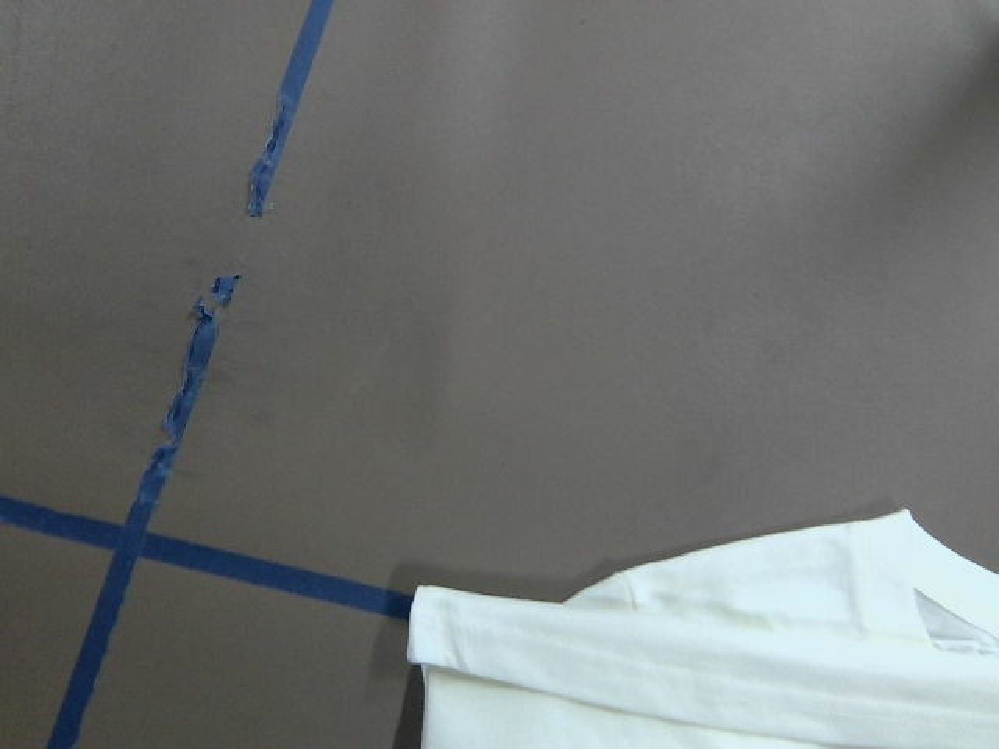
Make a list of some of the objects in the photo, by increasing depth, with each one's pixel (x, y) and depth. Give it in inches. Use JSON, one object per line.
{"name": "blue tape", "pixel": [130, 540], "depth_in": 11.0}
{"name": "blue tape", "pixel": [342, 592], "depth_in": 11.2}
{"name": "white cloth", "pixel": [871, 634], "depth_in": 12.0}
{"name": "blue tape", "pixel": [300, 63], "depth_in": 13.0}

